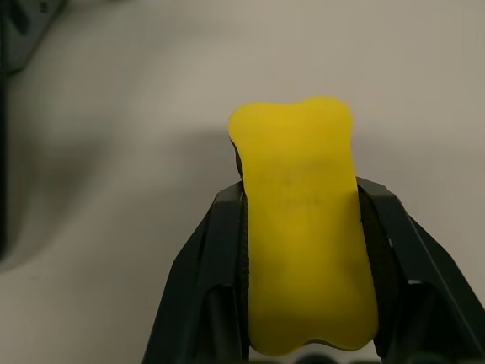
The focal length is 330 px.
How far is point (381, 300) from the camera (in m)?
0.069
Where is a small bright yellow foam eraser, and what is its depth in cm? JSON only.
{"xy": [311, 287], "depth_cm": 7.5}
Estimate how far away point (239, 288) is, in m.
0.061
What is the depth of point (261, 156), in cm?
9.2
